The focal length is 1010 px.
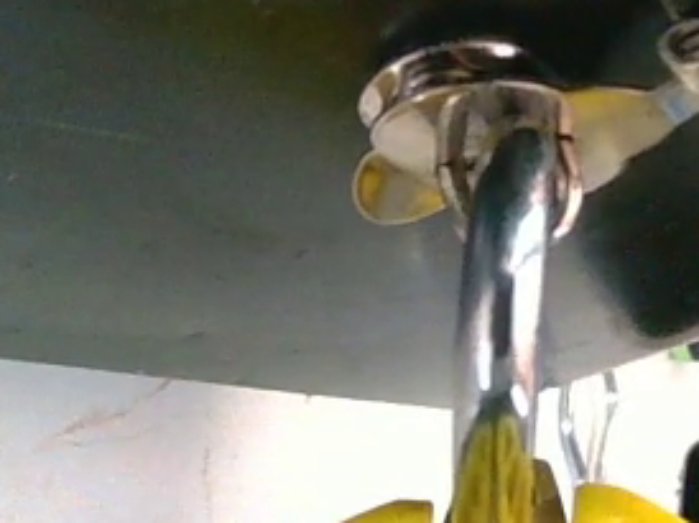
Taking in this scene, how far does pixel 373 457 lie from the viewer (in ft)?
0.846

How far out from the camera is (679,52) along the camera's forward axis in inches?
2.86

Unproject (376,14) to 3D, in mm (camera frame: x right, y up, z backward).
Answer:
(2, 18, -72)

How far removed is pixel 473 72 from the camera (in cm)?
7.5

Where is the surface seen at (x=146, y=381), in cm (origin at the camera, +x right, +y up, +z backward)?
(-3.7, -2.2, -19.3)

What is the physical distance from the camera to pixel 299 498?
232 mm

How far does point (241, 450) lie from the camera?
0.215 meters

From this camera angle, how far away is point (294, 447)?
0.230m

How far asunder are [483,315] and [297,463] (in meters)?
0.168

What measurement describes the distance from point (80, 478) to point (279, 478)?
0.056m

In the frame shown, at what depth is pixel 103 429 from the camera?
184mm

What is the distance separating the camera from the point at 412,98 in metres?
0.078

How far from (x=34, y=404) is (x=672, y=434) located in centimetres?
39.7

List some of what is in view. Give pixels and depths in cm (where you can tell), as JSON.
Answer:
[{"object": "clasp ring", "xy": [478, 85]}, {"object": "shackle", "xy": [506, 266], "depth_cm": 6.9}]
